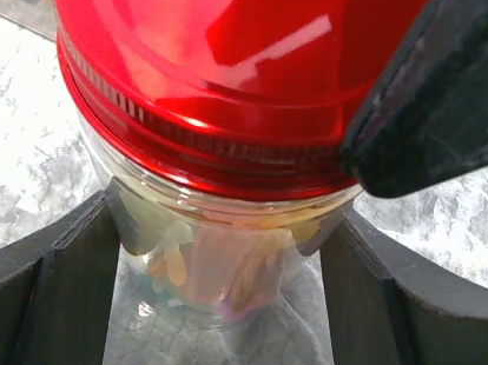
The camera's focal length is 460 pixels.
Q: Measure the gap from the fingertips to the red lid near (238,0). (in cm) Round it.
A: The Euclidean distance from the gripper fingertips to the red lid near (238,0) is 9 cm.
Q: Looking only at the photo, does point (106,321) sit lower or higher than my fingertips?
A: Point (106,321) is lower in the photo.
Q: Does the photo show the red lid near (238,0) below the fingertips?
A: No.
